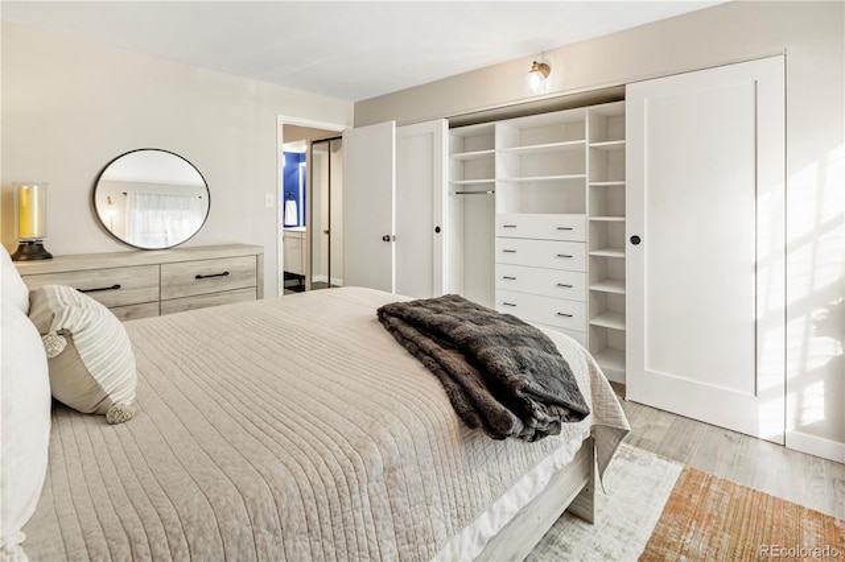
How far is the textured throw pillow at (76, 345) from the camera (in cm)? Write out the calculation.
Endpoints: (69, 286), (110, 424)
Physical size ≈ 31.6 cm
Size in pixels = √((110 - 69)² + (424 - 286)²) = 144 px
Focal length ≈ 450 px
Depth = focal length × physical size / size in pixels = 450 × 31.6 / 144 = 98.8 cm
